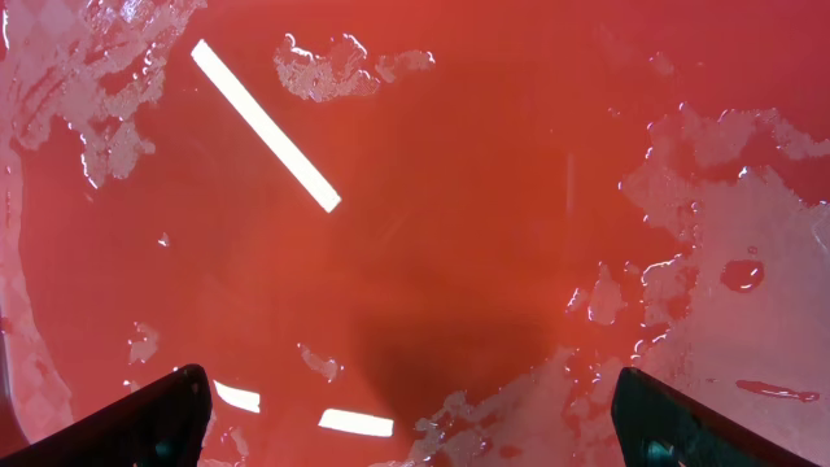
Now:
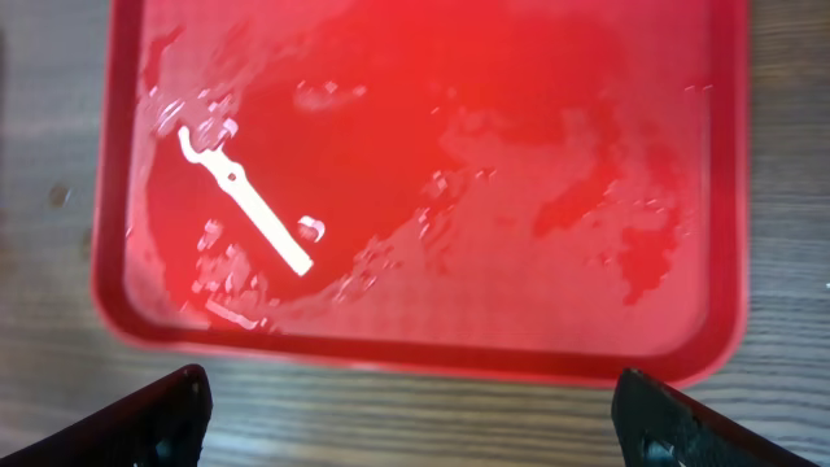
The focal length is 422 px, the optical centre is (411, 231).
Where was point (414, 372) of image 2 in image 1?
out of view
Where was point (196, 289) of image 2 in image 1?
hidden
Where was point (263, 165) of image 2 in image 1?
[223, 218]
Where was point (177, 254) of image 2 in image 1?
[88, 373]
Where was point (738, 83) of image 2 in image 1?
out of view
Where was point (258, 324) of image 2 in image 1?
out of view
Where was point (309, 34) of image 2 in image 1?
out of view
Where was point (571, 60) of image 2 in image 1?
out of view
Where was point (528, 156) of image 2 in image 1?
out of view
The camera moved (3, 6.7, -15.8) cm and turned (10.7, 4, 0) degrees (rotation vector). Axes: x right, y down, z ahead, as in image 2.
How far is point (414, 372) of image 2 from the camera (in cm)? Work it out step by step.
Match in image 1: out of view, so can't triangulate
Depth ≈ 26.7 cm
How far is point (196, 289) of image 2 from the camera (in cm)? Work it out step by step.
Match in image 1: hidden, so can't triangulate
Depth ≈ 29.4 cm
